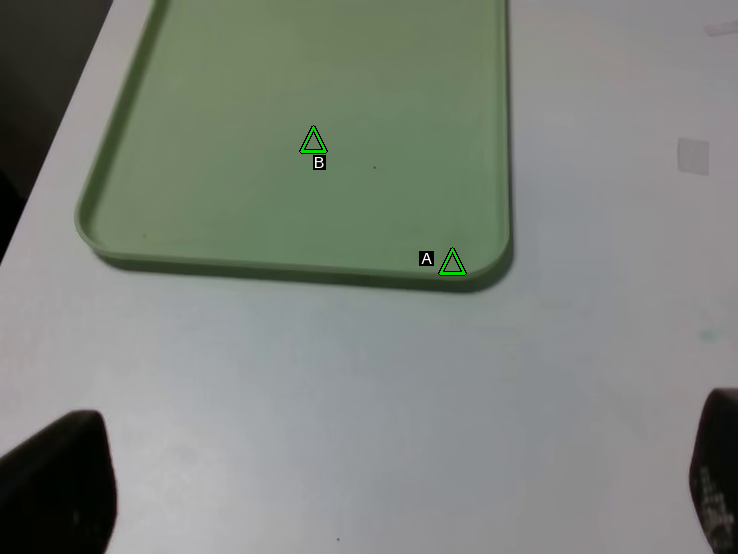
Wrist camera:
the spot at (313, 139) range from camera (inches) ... 19.0
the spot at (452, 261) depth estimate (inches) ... 16.8
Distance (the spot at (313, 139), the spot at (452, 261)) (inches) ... 5.3
